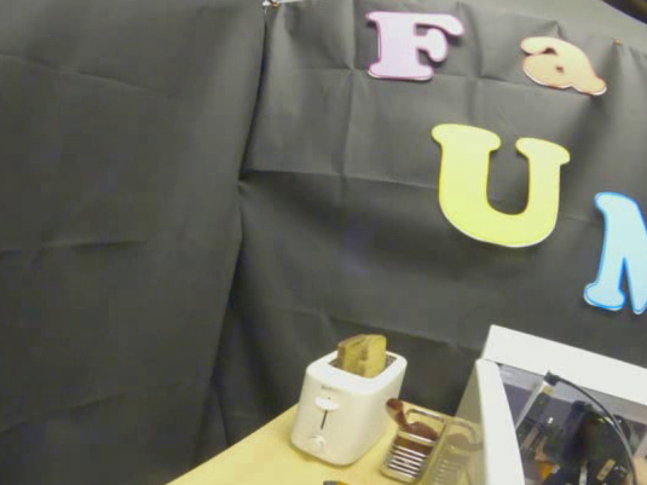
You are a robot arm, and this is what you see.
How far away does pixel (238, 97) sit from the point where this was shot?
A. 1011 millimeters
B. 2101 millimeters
A
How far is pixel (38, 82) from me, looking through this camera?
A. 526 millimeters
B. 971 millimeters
A
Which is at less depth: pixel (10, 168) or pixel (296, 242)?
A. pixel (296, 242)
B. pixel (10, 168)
B
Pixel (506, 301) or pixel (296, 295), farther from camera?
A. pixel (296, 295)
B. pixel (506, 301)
A
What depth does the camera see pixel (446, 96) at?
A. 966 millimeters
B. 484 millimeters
A
